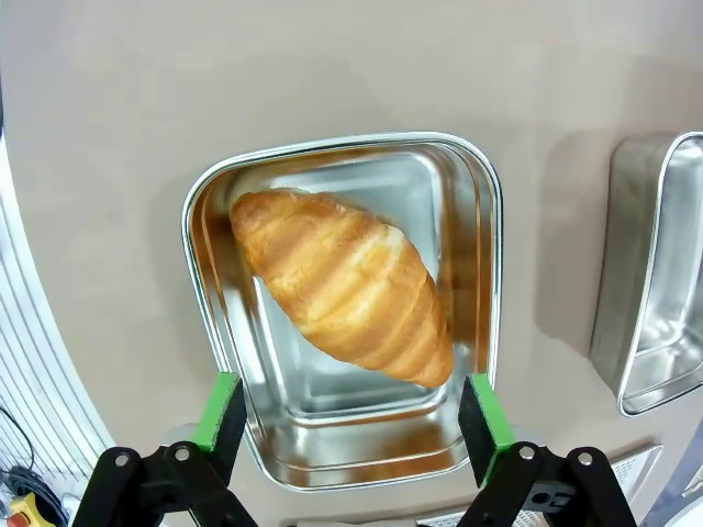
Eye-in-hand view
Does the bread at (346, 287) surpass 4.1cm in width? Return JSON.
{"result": true}
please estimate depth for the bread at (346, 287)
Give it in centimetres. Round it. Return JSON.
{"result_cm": 17}
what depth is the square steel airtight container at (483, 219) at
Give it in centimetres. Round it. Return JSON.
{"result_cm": 16}
